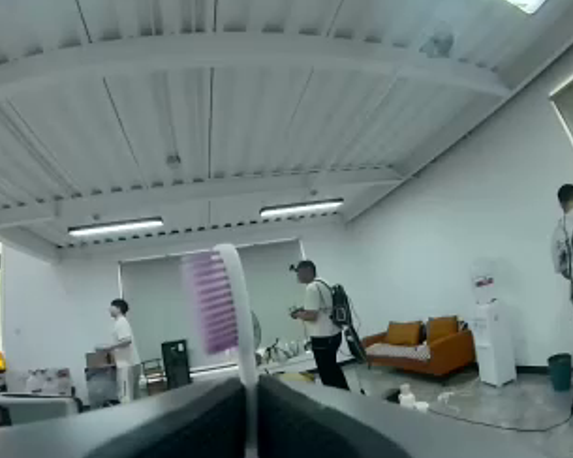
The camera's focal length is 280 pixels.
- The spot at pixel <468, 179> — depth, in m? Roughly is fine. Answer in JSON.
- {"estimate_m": 2.79}
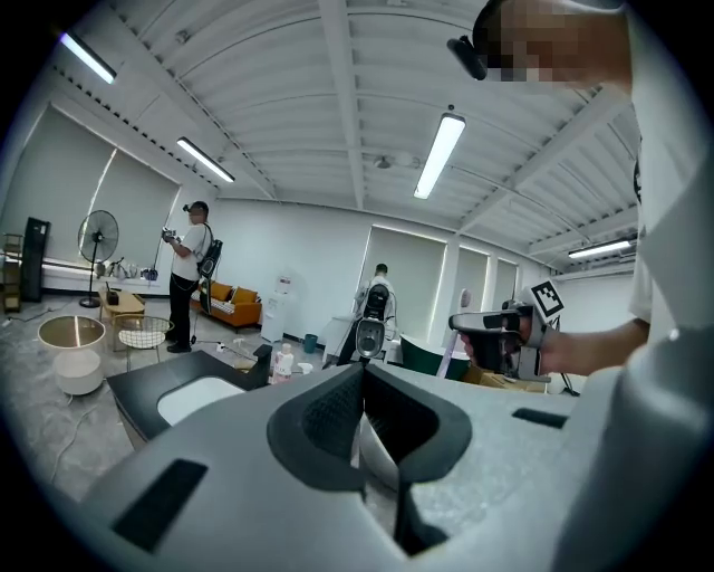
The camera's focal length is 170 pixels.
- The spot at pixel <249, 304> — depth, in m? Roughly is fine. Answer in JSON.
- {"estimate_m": 2.51}
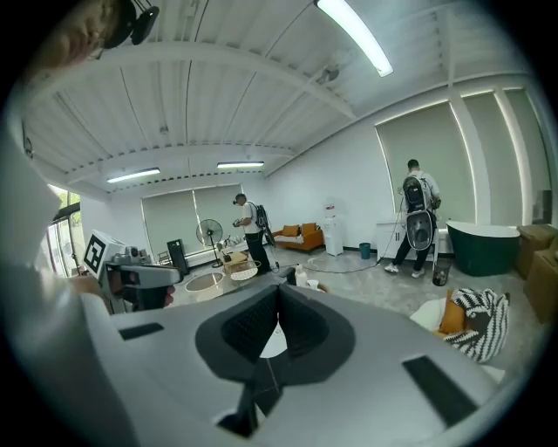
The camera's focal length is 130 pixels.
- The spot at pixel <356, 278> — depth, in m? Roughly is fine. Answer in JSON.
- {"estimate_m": 1.65}
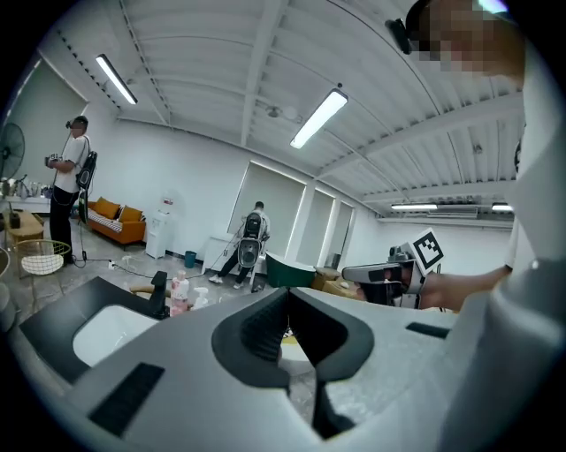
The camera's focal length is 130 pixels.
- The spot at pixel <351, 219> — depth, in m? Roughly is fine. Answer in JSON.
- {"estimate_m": 3.63}
